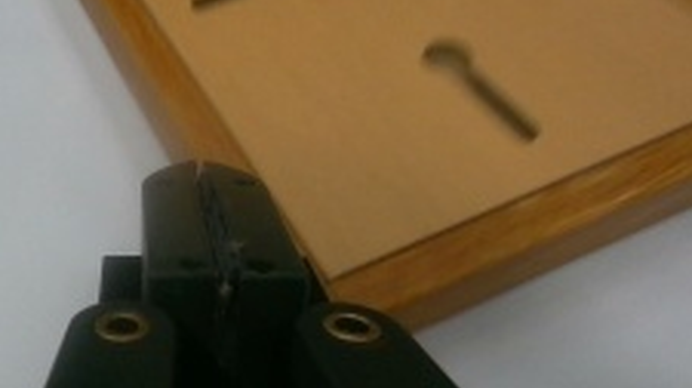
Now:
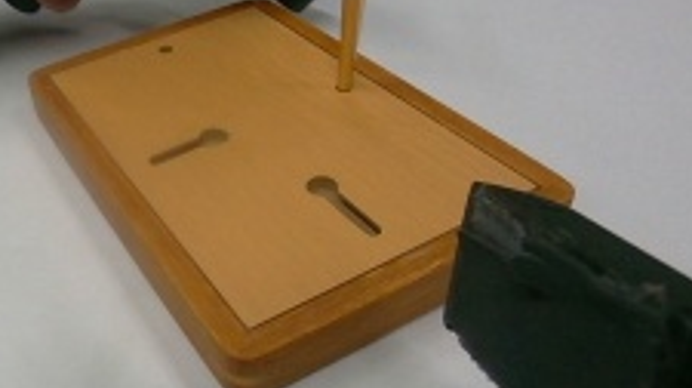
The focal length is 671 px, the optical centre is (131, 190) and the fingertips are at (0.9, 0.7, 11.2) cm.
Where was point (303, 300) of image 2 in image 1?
[414, 239]
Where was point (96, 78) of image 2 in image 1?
out of view
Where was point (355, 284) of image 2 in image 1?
[496, 219]
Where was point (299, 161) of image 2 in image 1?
[412, 16]
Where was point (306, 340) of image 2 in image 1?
[418, 300]
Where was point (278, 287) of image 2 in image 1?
[376, 215]
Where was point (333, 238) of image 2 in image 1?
[462, 140]
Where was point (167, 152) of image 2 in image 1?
out of view
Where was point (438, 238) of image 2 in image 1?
[632, 152]
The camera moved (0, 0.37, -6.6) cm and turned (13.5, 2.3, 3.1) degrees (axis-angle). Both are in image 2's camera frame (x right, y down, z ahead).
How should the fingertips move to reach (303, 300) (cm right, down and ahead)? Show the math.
Same point in image 1: (414, 239)
Lens distortion: small
With the camera's turn undone = (414, 239) rotated by (-13.5, -2.3, -3.1) degrees = (401, 386)
Parallax in x = 401 - 303 = 98 px
Pixels from centre = 401 - 131 = 270 px
Depth = (focal length · move right - pixels from centre · move ahead) / parallax = (671 · 0 - 270 · (-6.6)) / 98 = (0 - (-1782)) / 98 = 1782 / 98 = 18.2 cm
Right of the camera = (x - centre x) · depth / focal length = (303 - 131) · 18.2 / 671 = 4.7 cm
Down from the camera = (y - centre y) · depth / focal length = (300 - 190) · 18.2 / 671 = 3.0 cm
Offset = (right, down, depth) - fingertips = (4.7, 3.0, 18.2) - (0.9, 0.7, 11.2) = (3.8, 2.3, 7.0) cm
Would the fingertips close on that exact spot? no
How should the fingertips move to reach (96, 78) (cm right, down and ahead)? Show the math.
Same point in image 1: out of view, so can't triangulate
Depth by eye ≈ 28.1 cm
Right of the camera = (x - centre x) · depth / focal length = (96 - 131) · 28.1 / 671 = -1.5 cm
Down from the camera = (y - centre y) · depth / focal length = (78 - 190) · 28.1 / 671 = -4.7 cm
Offset = (right, down, depth) - fingertips = (-1.5, -4.7, 28.1) - (0.9, 0.7, 11.2) = (-2.4, -5.4, 16.9) cm
Would the fingertips close on that exact spot? no
